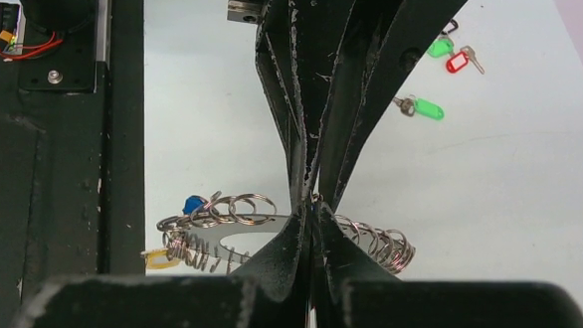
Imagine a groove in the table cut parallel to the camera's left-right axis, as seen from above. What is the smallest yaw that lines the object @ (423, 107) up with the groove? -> about 16°
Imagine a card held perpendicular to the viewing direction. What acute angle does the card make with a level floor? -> about 25°
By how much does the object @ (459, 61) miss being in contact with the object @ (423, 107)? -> about 0.074 meters
